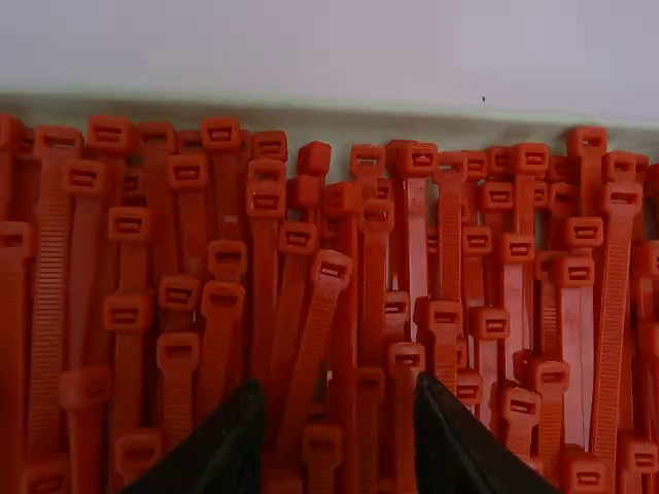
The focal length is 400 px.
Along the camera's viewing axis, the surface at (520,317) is 11.0 cm out.
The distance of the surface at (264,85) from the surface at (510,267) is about 8.5 cm.
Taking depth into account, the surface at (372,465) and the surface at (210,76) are 11.1 cm apart.
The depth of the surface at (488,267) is 11.1 cm.
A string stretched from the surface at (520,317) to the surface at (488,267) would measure 1.6 cm.
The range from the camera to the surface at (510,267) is 11.0 cm.
